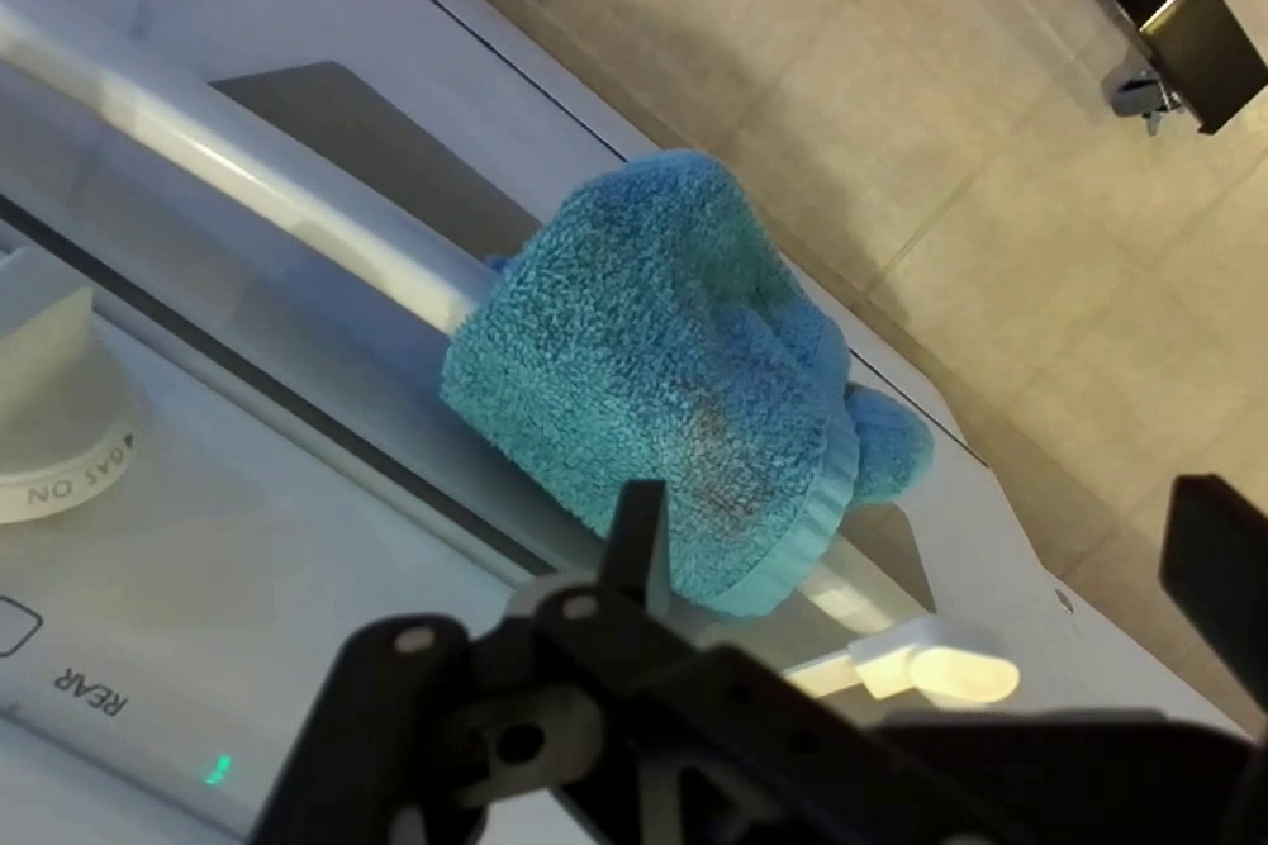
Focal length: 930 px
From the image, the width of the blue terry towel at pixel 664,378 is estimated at 11.7cm.
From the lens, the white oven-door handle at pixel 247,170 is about 23.5cm away.
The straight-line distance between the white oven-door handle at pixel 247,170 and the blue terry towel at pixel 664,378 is 11.7cm.
